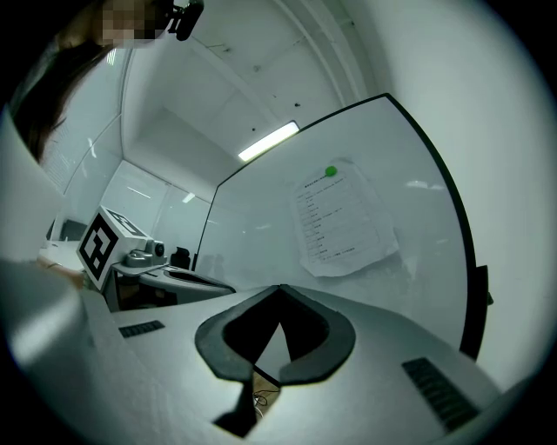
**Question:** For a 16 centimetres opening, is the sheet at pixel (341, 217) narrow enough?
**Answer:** no

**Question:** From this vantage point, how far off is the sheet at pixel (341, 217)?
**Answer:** Its depth is about 27.9 centimetres.

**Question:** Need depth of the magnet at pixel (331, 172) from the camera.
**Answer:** That's 33.5 centimetres.

